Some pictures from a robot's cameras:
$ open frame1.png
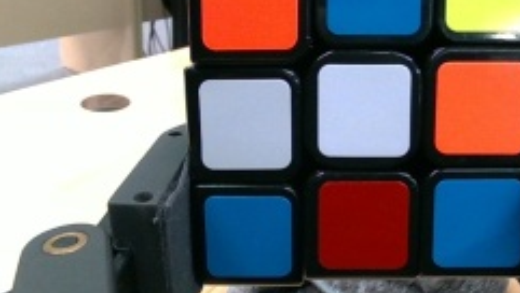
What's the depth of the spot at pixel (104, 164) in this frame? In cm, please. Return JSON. {"estimate_cm": 38.9}
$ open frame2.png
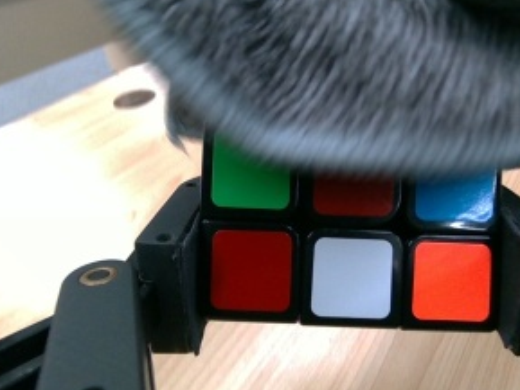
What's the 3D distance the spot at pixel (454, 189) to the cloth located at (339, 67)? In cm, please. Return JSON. {"estimate_cm": 3.4}
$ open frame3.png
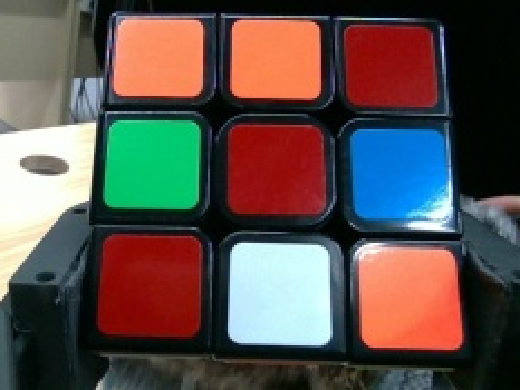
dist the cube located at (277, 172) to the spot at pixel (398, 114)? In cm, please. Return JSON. {"estimate_cm": 2.4}
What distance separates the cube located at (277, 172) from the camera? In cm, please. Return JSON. {"estimate_cm": 8.3}
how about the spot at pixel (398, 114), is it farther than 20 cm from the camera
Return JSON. {"estimate": false}
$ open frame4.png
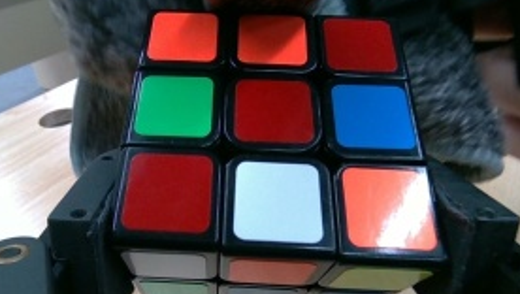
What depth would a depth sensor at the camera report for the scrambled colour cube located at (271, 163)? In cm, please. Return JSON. {"estimate_cm": 7.7}
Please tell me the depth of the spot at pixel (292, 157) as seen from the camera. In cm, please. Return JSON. {"estimate_cm": 7.9}
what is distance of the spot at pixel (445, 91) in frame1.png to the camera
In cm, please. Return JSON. {"estimate_cm": 7.8}
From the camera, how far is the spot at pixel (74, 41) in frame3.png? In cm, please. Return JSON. {"estimate_cm": 178.4}
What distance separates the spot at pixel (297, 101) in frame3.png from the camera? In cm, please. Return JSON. {"estimate_cm": 8.7}
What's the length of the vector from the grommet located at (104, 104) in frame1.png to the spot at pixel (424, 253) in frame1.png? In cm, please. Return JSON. {"estimate_cm": 45.2}
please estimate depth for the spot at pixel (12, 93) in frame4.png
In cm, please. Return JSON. {"estimate_cm": 193.4}
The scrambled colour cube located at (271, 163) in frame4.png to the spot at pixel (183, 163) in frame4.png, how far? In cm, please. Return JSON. {"estimate_cm": 1.7}
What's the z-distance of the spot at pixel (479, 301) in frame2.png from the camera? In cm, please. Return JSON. {"estimate_cm": 7.3}
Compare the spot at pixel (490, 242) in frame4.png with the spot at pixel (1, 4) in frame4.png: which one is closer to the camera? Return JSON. {"estimate": "spot at pixel (490, 242) in frame4.png"}
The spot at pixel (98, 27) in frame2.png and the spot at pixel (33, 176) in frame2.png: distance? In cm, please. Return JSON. {"estimate_cm": 148.0}
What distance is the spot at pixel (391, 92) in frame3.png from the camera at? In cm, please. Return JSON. {"estimate_cm": 8.9}
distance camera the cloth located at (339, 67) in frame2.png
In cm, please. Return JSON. {"estimate_cm": 7.9}
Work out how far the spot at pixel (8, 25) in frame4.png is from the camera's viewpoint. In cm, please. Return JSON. {"estimate_cm": 149.3}
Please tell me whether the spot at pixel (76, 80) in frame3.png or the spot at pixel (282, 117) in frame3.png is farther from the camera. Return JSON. {"estimate": "spot at pixel (76, 80) in frame3.png"}
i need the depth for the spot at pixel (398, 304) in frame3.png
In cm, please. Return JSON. {"estimate_cm": 7.7}
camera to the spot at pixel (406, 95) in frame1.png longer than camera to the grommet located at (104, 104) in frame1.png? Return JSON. {"estimate": false}
